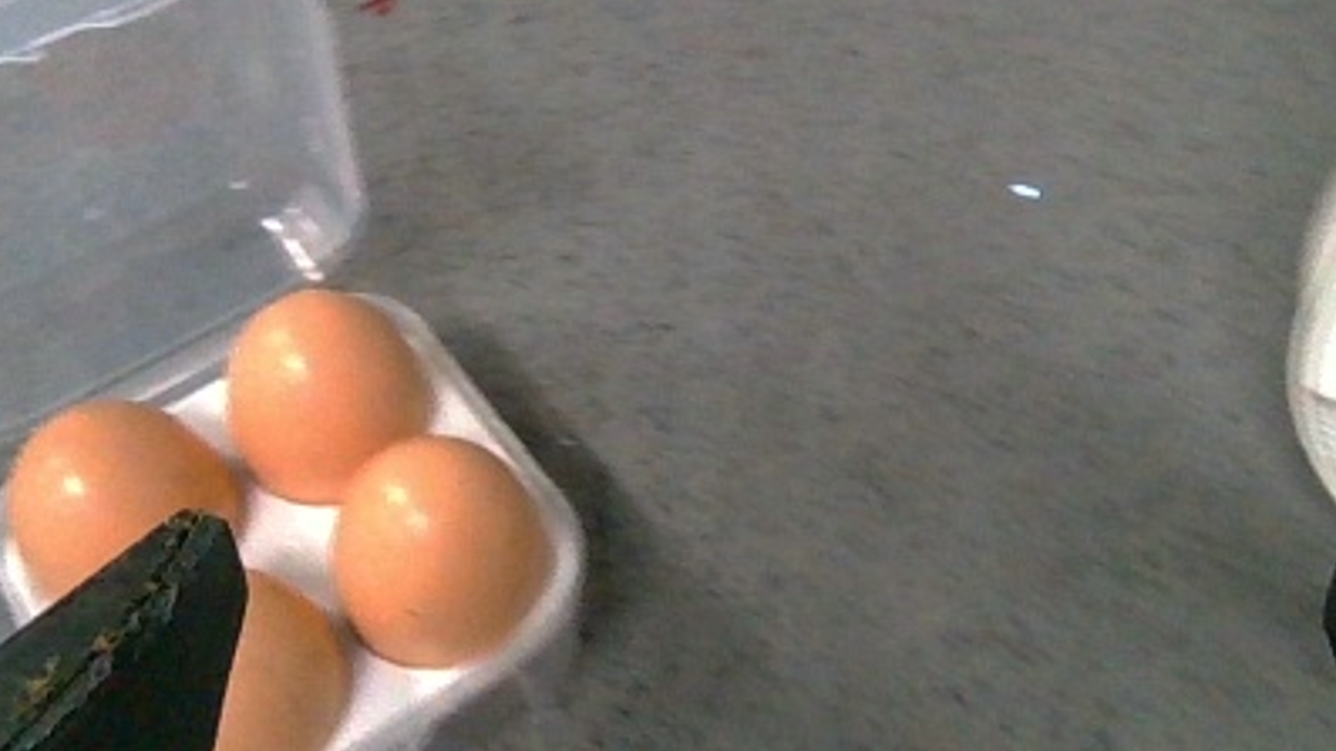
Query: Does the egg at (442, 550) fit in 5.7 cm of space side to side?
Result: yes
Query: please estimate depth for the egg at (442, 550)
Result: Relative to the camera, the egg at (442, 550) sits at a depth of 24.7 cm.
